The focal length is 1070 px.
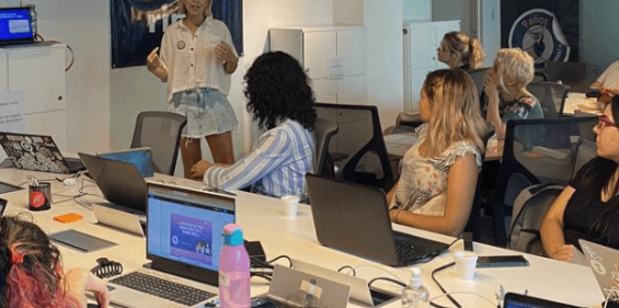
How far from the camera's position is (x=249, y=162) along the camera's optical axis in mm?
4632

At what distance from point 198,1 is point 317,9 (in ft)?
7.54

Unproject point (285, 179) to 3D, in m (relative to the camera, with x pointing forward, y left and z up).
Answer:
(4.70, 0.11, -0.11)

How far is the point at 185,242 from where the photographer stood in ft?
11.0

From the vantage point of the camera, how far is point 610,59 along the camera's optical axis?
11230mm

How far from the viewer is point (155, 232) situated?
3.46 metres

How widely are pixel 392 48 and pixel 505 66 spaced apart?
3.05 metres

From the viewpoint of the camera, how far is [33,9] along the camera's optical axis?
7182mm

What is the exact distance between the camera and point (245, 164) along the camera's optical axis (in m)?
4.64

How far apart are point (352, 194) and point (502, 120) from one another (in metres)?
3.60

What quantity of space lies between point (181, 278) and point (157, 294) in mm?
163

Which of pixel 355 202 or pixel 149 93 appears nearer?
pixel 355 202

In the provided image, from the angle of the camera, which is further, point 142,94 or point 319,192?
point 142,94

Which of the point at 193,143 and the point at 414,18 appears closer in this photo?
the point at 193,143

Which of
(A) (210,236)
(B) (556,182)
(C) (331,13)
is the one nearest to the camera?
(A) (210,236)

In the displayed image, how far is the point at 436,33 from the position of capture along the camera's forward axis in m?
10.7

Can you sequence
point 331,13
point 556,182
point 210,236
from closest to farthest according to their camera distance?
point 210,236, point 556,182, point 331,13

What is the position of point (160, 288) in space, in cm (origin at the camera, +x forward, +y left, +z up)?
(325, 45, -41)

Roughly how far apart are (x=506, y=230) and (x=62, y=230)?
2195 millimetres

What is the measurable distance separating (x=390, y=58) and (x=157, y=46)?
8.10 ft

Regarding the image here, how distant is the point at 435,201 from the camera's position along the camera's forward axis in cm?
433

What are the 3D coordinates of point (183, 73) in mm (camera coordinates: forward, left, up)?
(7468, 870, 552)

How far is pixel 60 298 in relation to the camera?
6.85ft
